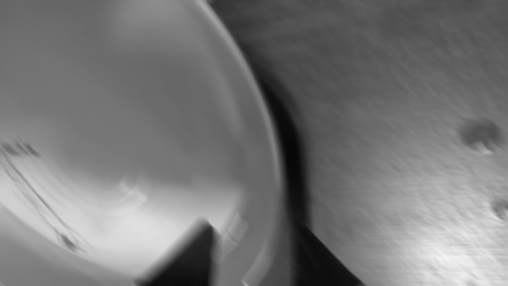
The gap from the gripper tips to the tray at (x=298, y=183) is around 34 mm.
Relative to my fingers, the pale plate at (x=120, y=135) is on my left.
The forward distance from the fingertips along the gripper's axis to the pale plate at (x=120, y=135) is 48 mm.
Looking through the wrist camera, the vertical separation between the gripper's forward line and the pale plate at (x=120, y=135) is 20 mm up.
